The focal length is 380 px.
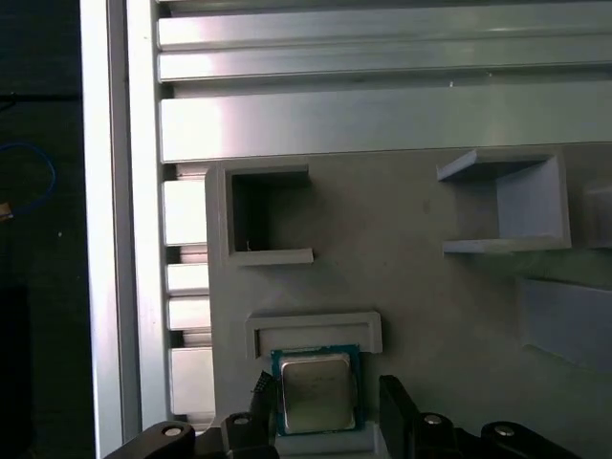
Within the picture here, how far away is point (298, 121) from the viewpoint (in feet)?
0.598

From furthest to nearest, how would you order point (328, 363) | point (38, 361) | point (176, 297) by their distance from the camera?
point (38, 361), point (176, 297), point (328, 363)

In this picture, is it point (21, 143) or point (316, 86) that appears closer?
point (316, 86)

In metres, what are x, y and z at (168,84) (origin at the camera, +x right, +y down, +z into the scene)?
(-0.068, -0.074, 0.186)

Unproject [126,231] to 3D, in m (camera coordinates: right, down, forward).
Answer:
(-0.087, -0.001, 0.183)

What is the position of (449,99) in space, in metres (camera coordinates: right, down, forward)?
(0.070, -0.065, 0.183)

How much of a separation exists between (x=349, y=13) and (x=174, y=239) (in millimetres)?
139

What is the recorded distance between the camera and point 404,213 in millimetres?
175

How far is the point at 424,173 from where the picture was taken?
17.6 cm

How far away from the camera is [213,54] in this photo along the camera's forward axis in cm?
18.4

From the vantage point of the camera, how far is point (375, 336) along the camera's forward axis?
0.529 feet

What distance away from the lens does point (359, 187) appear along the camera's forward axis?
0.575ft

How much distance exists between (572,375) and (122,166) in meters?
0.235

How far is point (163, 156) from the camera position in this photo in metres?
0.182

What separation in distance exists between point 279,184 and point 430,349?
0.335 feet

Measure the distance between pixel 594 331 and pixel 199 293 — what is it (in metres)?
0.160

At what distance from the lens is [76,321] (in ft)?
3.365

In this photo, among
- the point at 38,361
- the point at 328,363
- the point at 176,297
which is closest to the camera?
the point at 328,363

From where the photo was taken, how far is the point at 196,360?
179mm

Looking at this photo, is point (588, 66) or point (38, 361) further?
point (38, 361)

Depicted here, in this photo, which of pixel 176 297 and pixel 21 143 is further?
pixel 21 143

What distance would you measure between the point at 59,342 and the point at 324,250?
44.34 inches

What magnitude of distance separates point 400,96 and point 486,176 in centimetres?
5.6
